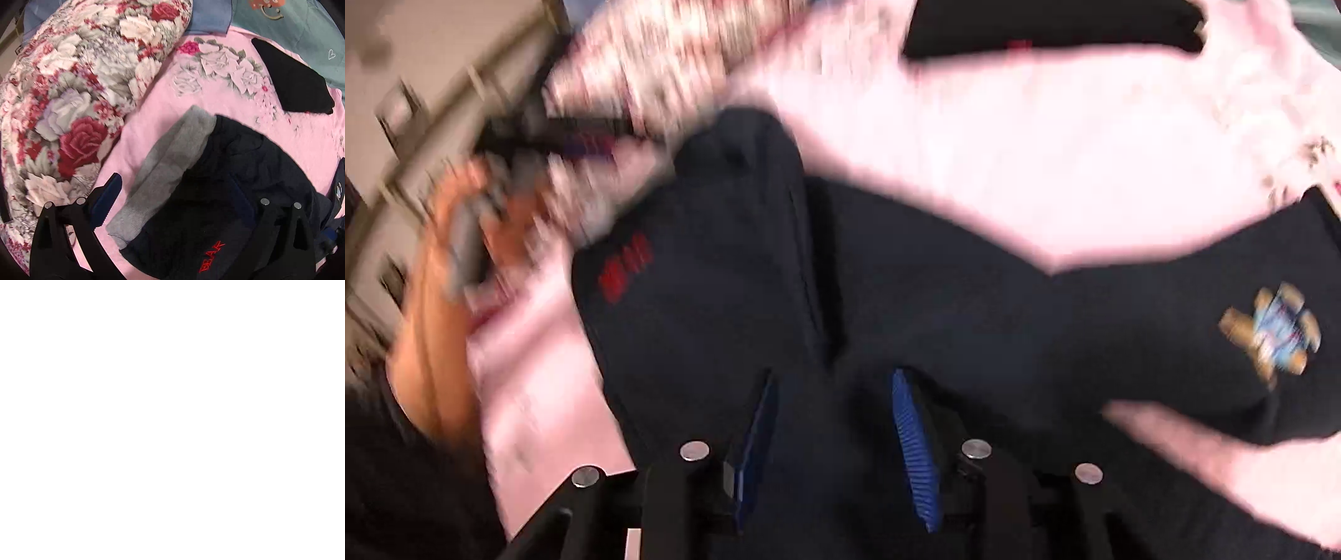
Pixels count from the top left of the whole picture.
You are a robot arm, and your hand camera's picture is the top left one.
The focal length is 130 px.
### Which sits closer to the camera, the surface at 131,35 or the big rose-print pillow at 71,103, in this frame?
The big rose-print pillow at 71,103.

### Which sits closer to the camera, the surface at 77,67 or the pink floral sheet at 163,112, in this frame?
The surface at 77,67.

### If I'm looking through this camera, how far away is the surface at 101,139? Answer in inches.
~6.0 inches.

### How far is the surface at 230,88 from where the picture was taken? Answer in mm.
~226 millimetres.

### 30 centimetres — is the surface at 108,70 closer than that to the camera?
Yep.

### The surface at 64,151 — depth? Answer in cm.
~10.9 centimetres.

